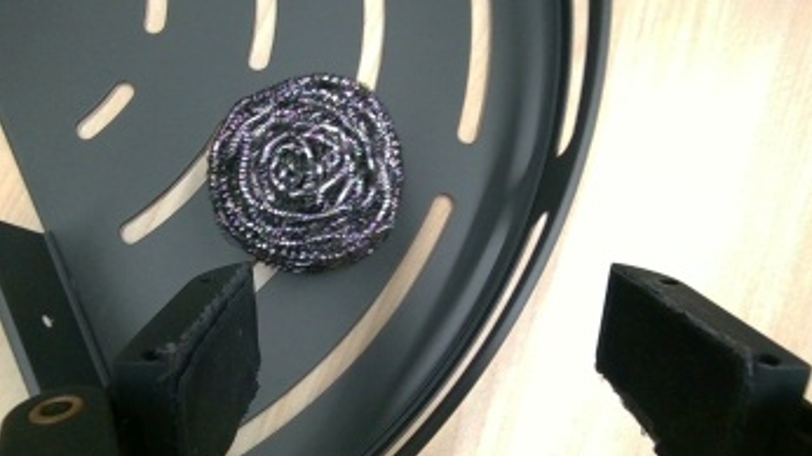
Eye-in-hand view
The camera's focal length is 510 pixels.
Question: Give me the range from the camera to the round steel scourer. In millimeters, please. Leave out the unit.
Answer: 140

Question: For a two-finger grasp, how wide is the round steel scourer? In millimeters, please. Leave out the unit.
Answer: 56

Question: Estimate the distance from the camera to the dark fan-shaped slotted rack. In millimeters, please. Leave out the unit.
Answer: 184

